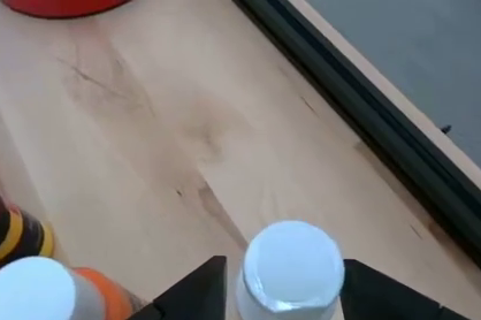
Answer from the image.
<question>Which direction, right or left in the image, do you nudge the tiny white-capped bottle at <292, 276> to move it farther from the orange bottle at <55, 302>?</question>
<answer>right</answer>
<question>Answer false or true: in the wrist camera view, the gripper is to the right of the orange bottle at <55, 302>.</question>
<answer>true</answer>
